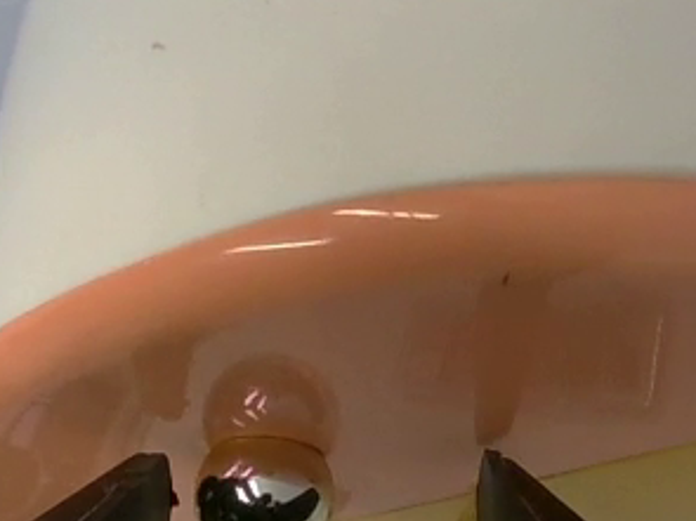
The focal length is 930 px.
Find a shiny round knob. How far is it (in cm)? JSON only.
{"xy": [263, 489], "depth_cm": 14.0}
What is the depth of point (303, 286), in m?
0.106
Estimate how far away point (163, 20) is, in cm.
13.0
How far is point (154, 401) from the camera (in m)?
0.133
